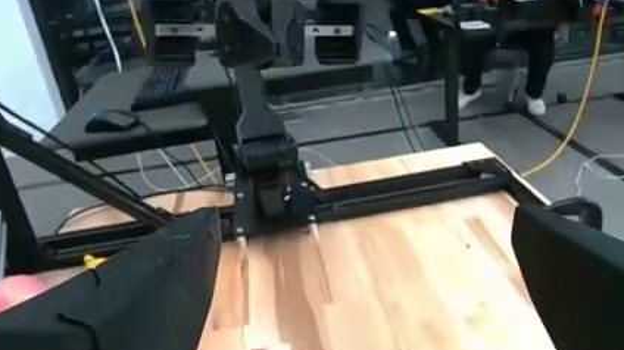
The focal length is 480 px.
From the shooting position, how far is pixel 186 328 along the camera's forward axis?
3.48 inches

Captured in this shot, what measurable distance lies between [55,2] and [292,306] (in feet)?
11.429

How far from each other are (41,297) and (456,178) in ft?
2.499

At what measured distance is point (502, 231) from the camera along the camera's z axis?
25.65 inches

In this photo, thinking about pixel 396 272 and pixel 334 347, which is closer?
pixel 334 347

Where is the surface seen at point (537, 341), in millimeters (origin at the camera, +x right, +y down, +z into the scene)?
(229, 169, 483)

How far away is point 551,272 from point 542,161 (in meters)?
2.764

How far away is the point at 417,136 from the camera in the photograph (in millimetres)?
3075

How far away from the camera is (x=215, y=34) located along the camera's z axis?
405 mm

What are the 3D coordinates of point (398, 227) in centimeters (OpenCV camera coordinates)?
(12.5, 7.5, 69.1)

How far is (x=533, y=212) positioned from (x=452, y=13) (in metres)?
2.704

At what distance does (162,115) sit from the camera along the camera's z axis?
1078 millimetres

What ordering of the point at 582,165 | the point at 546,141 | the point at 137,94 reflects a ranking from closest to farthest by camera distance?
1. the point at 137,94
2. the point at 582,165
3. the point at 546,141

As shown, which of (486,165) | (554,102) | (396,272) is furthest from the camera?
(554,102)

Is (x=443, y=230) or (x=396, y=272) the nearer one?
(x=396, y=272)

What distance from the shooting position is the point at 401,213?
0.721m

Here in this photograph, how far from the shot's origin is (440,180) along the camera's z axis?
2.549 ft

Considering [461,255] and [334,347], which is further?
[461,255]

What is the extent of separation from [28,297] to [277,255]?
29.9 cm

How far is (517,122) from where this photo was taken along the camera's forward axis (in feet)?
10.069

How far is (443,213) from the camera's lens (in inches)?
27.81

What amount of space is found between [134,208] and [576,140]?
109.06 inches

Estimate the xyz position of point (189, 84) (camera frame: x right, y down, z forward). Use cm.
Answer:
(-26.9, -19.9, 104.2)
